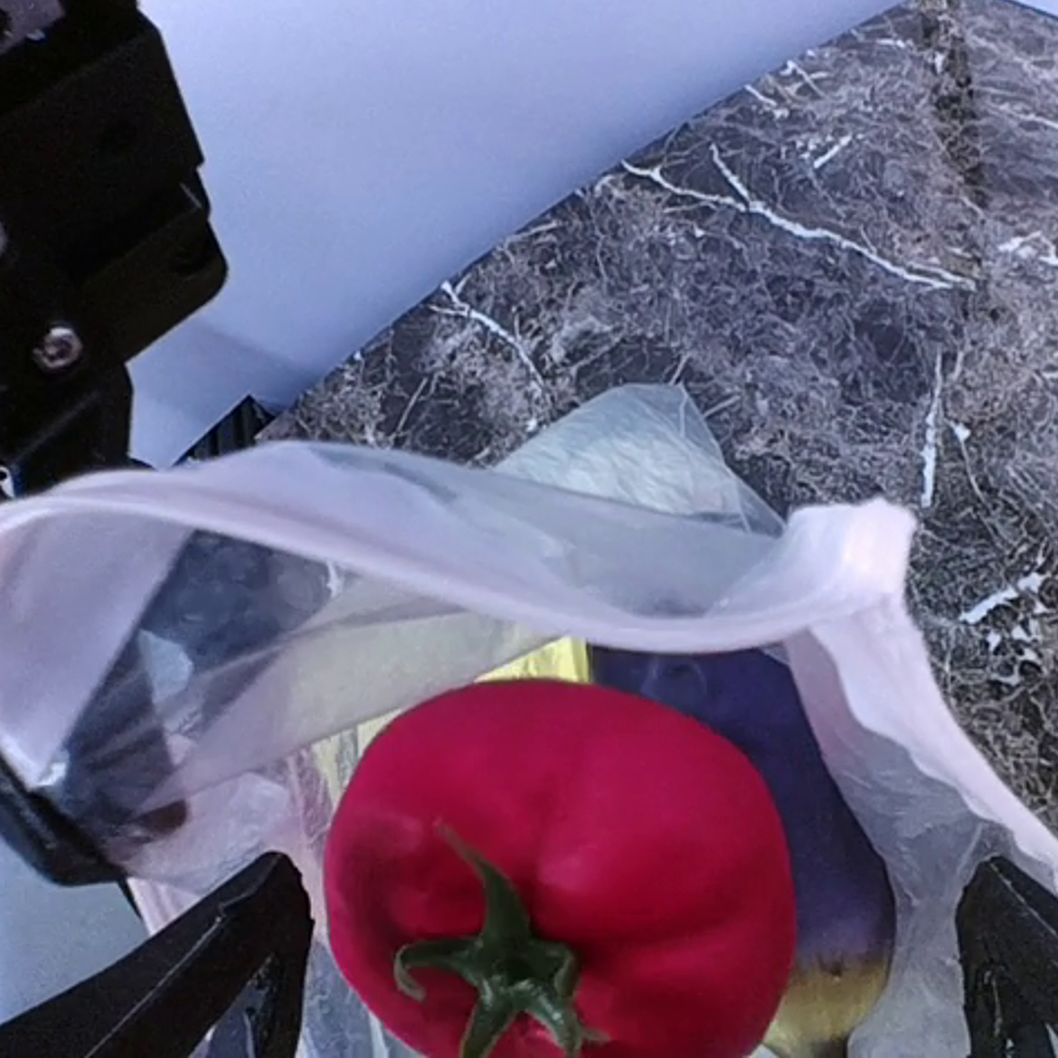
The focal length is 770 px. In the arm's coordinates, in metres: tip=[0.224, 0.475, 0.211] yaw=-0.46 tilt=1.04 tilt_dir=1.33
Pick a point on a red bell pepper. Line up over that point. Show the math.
Red bell pepper: pixel (564, 857)
Going straight down, the gripper lands at: (643, 912)
Offset right in the image: about -0.009 m
Offset up in the image: about 0.008 m
Image right, in the arm's axes = (cos(yaw), sin(yaw)) = (cos(-0.46), sin(-0.46)) = (0.896, -0.444)
Image up, in the arm's axes = (-sin(yaw), cos(yaw)) = (0.444, 0.896)
Move = offset right * image right + offset up * image up = -0.009 * (0.896, -0.444) + 0.008 * (0.444, 0.896) = (-0.005, 0.011) m
Goal = tip + move = (0.224, 0.475) + (-0.005, 0.011) = (0.219, 0.486) m
Length of the move = sqrt((-0.005)^2 + 0.011^2) = 0.012 m
Lined up to begin with (within 0.02 m)? 0.012 < 0.02, so yes
